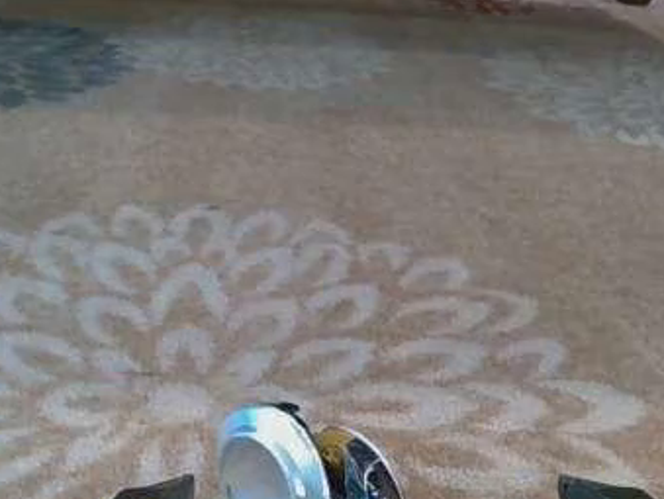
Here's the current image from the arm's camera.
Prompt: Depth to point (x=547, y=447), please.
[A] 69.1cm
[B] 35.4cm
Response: [B]

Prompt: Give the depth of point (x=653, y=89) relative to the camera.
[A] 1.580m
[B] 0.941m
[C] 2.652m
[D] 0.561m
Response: [B]

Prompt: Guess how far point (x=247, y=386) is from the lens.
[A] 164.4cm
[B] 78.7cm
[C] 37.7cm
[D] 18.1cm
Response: [C]

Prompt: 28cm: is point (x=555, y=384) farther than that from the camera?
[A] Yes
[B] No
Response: [A]

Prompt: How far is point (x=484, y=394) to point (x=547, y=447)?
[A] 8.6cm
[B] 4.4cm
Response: [B]

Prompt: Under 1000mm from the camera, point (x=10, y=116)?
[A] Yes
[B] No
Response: [A]

